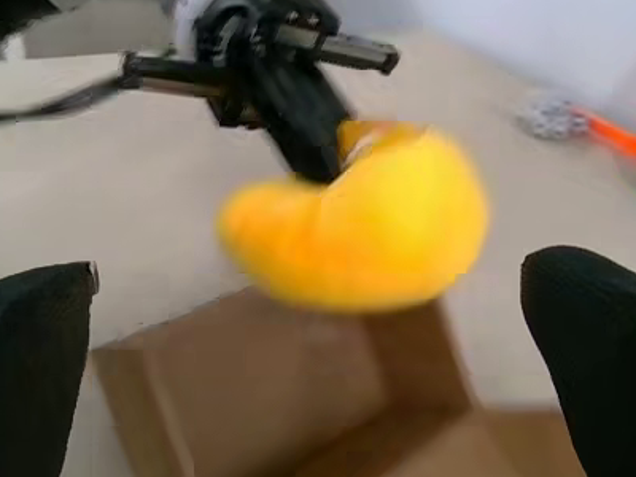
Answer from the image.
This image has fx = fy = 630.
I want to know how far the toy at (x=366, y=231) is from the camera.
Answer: 16.8 cm.
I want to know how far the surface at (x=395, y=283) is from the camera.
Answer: 17.1 cm.
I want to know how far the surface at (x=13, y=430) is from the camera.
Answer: 6.9 cm.
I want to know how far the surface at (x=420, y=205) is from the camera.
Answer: 17.0 cm.
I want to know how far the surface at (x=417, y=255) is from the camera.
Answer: 16.9 cm.
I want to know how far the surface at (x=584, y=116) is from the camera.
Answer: 71.2 cm.
